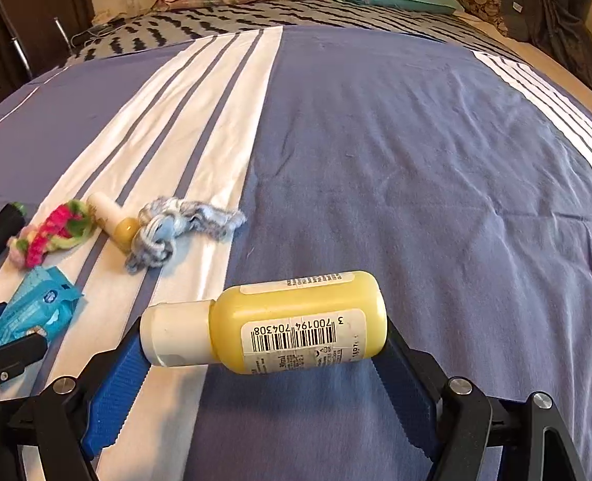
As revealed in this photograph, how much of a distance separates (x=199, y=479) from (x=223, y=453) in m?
0.02

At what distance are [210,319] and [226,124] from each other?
0.24m

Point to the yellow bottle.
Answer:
[291,321]

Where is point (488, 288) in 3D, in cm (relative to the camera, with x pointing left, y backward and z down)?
(-11.2, -16.0, 2.7)

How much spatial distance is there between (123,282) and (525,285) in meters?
0.25

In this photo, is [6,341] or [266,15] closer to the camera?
[6,341]

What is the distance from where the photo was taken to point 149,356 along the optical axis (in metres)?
0.09

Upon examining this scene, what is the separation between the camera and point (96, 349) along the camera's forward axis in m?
0.14

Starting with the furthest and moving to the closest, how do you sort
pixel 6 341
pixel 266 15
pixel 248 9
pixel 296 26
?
pixel 248 9
pixel 266 15
pixel 296 26
pixel 6 341

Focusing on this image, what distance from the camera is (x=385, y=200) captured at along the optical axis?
0.21 metres

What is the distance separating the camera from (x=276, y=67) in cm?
40.1

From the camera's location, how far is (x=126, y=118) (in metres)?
0.33

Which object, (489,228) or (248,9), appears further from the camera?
(248,9)

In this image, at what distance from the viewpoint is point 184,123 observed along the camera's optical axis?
303mm

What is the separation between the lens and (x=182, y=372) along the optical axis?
13.5 centimetres

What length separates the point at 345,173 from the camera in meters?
0.23

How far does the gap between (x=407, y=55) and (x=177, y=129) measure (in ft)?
1.39

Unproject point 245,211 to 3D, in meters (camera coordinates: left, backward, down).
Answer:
(0.033, -0.207, -0.019)
